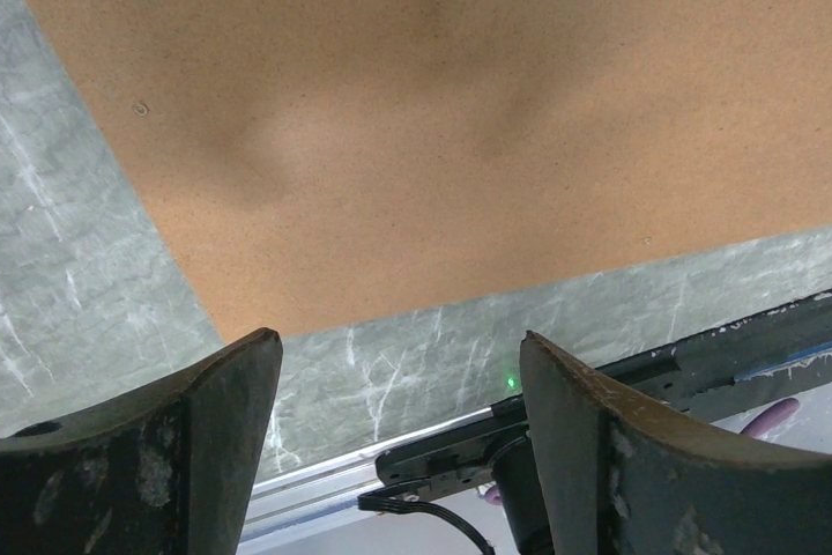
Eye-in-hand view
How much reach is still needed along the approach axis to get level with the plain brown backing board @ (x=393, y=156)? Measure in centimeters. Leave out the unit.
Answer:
6.5
